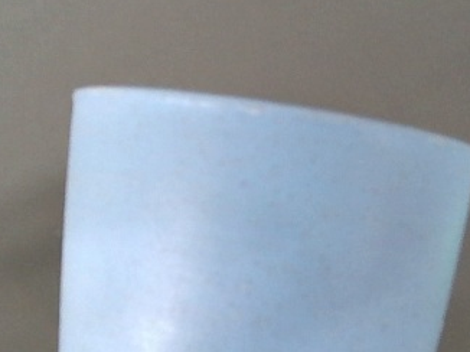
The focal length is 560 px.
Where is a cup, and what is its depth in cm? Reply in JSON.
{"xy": [261, 251], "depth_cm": 7.7}
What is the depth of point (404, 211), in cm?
8.3
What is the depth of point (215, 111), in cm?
7.3
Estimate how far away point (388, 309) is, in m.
0.087
